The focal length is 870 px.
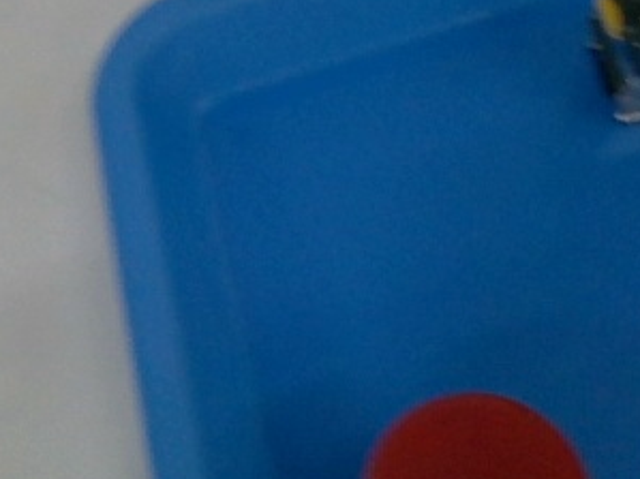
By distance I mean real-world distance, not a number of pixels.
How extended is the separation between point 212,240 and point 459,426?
0.117m

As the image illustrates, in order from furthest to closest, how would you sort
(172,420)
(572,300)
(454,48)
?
(454,48) → (572,300) → (172,420)

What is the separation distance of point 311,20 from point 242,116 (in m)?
0.035

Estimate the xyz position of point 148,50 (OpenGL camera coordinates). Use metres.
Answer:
(-0.050, 0.056, -0.248)

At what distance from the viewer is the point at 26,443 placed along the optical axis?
23.6 cm

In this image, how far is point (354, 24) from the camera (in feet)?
0.862

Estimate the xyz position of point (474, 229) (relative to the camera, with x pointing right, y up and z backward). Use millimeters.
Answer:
(42, 3, -243)

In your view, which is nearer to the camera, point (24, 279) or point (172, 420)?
point (172, 420)

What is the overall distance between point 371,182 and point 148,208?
0.066 metres

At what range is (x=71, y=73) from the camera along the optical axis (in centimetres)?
28.6

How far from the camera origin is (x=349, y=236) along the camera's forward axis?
24.7cm

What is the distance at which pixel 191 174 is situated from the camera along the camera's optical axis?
0.253m

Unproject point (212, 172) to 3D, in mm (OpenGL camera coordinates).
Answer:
(-33, 21, -259)

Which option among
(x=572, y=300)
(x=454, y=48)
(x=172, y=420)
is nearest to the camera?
(x=172, y=420)

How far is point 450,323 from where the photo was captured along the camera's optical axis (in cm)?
23.4

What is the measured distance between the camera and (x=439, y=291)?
23.8 cm

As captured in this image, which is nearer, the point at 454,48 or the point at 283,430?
the point at 283,430

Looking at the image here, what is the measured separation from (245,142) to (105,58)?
0.048 metres

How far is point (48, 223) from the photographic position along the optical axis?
263 mm

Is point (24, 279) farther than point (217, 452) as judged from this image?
Yes

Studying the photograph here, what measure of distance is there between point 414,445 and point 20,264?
0.512 feet

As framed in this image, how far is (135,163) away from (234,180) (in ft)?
0.115

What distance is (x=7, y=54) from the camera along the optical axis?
0.294 meters
